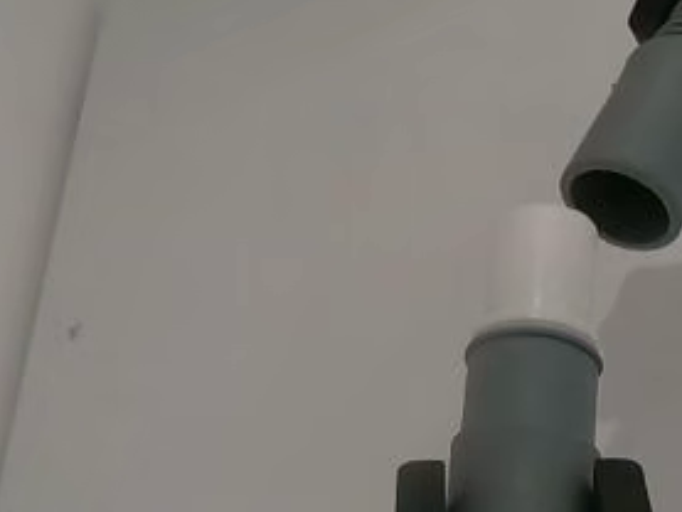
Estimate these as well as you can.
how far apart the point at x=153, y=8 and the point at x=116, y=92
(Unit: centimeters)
About 8.5 centimeters.
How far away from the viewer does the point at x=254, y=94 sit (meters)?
It's about 0.596 meters away.
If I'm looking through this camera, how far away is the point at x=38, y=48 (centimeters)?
It's roughly 71.2 centimeters from the lens.
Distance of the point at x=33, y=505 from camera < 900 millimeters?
Yes
